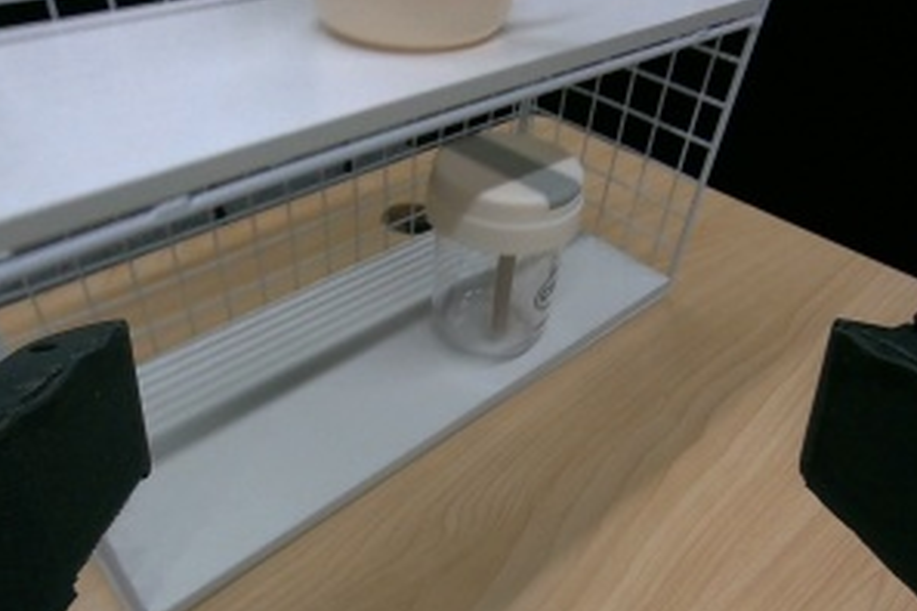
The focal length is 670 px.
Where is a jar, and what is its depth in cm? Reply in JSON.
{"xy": [504, 199], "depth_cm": 32.1}
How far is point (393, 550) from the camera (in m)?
0.33
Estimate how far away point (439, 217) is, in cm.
34.5
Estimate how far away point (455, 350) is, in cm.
41.0
